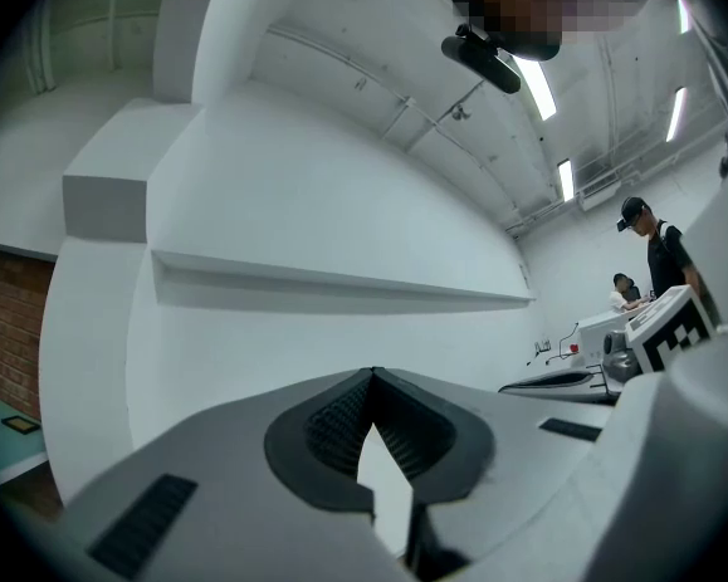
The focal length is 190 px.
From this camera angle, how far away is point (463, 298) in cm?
162.5

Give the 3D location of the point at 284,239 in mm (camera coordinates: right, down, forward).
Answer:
(-314, -201, 702)

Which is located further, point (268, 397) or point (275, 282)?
point (275, 282)

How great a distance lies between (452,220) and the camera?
1689 millimetres

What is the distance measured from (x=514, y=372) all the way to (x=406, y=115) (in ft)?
10.040

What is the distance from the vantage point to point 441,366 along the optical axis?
1.194m

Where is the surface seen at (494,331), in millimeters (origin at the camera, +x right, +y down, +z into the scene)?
(1415, 456, 1813)

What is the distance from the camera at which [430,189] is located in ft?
5.508

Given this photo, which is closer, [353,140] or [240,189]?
[240,189]

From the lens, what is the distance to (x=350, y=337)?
35.63 inches

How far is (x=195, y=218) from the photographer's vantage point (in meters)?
0.520

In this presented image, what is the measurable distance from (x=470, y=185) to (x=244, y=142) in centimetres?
269.7

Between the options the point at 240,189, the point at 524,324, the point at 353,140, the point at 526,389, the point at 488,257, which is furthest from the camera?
the point at 524,324

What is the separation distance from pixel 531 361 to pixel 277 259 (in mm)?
3677

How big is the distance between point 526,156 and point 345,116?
102.07 inches

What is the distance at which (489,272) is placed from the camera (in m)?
1.846

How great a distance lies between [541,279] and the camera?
130.45 inches
